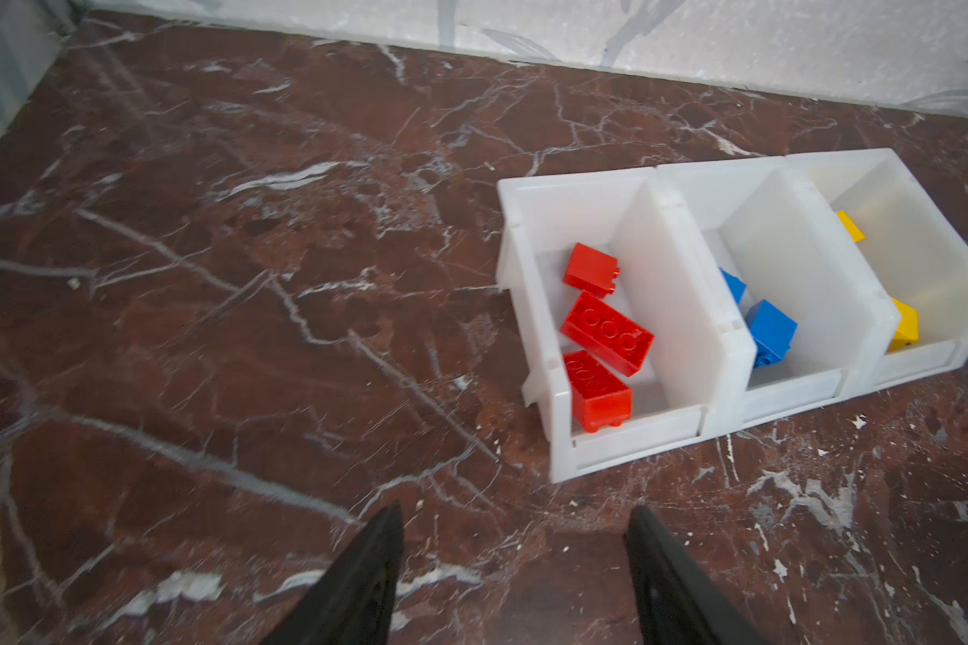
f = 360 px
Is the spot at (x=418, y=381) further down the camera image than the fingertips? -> no
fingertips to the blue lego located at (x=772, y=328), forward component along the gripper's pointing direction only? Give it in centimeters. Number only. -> 18.8
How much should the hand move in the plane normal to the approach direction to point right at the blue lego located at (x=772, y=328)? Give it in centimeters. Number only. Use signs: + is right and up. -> 20.5, -4.5
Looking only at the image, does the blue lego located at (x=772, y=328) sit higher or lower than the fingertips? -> higher
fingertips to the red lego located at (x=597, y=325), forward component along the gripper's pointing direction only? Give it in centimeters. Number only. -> 18.9
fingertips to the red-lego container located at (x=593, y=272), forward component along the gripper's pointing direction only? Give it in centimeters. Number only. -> 22.4
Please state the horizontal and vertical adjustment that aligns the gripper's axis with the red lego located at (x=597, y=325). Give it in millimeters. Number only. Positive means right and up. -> 67, -42
